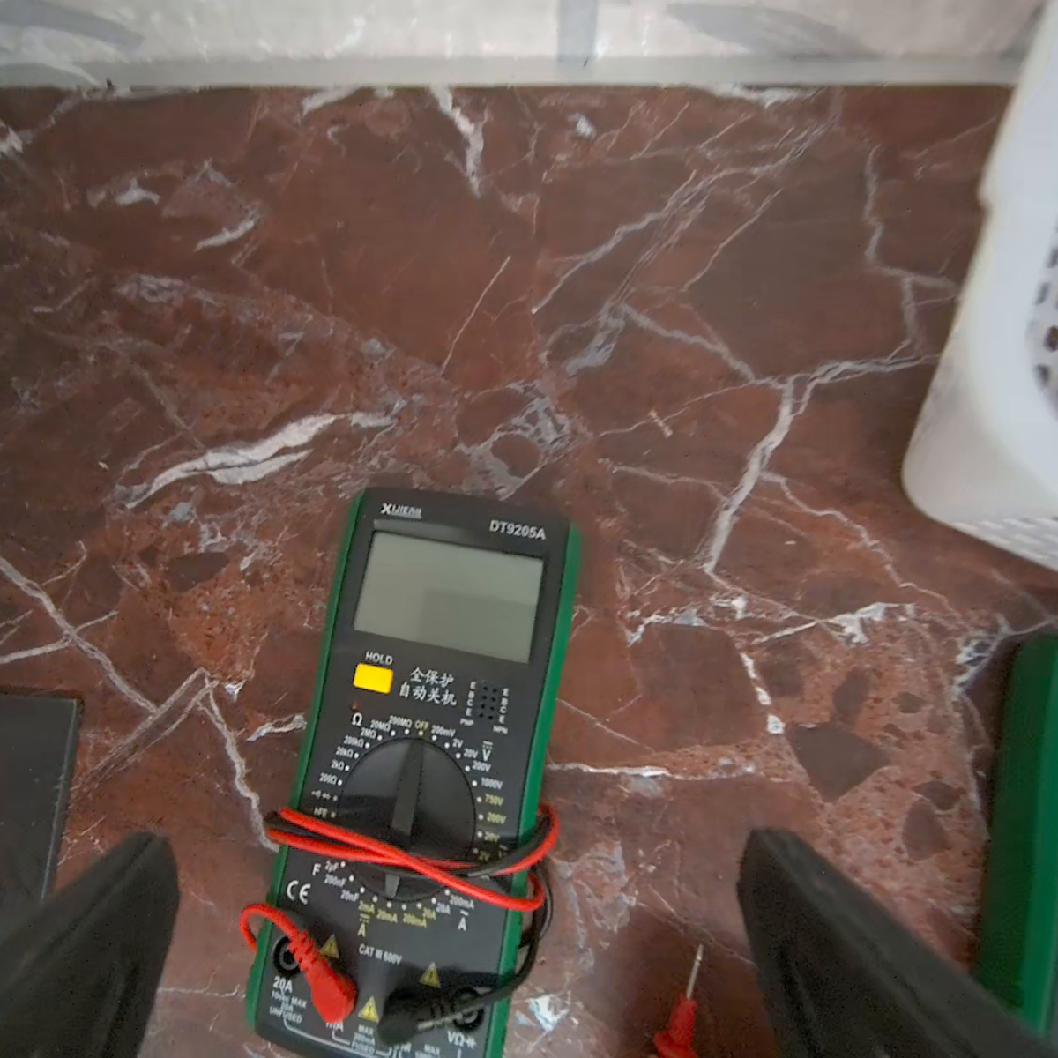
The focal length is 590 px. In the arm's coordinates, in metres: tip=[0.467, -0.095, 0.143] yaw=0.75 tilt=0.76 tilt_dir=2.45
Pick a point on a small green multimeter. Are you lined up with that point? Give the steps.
Small green multimeter: at (429, 724)
Spot straight below the gripper: (493, 785)
Gap right in the picture ~ -0.020 m
Gap up in the picture ~ 0.018 m
Picture right, in the arm's axes = (cos(yaw), sin(yaw)) = (cos(0.75), sin(0.75)) = (0.732, 0.682)
Picture up, in the arm's axes = (-sin(yaw), cos(yaw)) = (-0.682, 0.732)
Move = gap right * picture right + gap up * picture up = -0.020 * (0.732, 0.682) + 0.018 * (-0.682, 0.732) = (-0.027, 0.000) m
Goal = tip + move = (0.467, -0.095) + (-0.027, 0.000) = (0.440, -0.095) m
Length of the move = sqrt((-0.027)**2 + 0.000**2) = 0.027 m
Lined up (within 0.02 m)? 0.027 >= 0.02, so no
